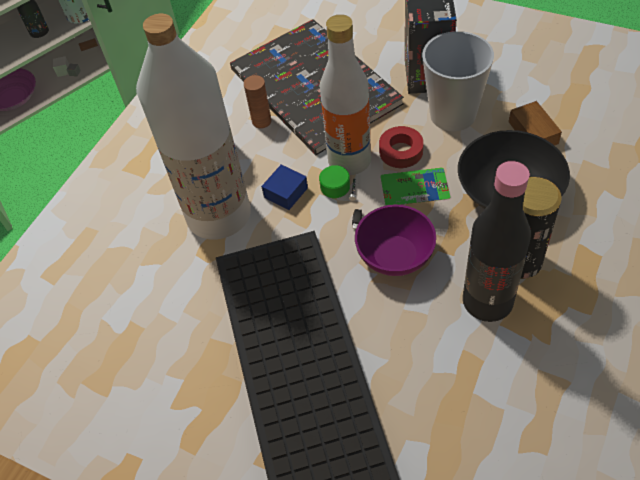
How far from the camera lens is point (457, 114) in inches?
39.88

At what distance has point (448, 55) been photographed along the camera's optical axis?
102.5 cm

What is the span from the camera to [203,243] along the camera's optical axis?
970 millimetres

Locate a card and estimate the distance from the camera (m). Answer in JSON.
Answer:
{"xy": [415, 186], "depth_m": 0.995}

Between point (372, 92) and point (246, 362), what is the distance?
0.452 meters

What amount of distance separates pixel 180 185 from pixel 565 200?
487mm

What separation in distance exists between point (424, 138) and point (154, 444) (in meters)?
0.539

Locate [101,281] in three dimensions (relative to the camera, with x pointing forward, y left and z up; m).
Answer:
(0.949, 0.277, -0.053)

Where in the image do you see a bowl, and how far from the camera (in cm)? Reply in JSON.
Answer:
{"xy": [395, 239], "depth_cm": 94.4}

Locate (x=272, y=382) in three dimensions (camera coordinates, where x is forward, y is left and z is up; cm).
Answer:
(83.1, 5.3, -15.8)

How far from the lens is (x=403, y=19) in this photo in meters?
1.193

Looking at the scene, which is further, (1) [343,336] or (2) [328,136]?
(2) [328,136]

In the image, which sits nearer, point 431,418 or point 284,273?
point 431,418

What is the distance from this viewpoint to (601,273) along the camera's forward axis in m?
0.896

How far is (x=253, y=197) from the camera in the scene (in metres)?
1.008

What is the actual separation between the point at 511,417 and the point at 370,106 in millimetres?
483

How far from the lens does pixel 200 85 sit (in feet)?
2.573

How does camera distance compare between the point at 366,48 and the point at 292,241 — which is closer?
the point at 292,241

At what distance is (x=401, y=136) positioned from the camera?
103.1 cm
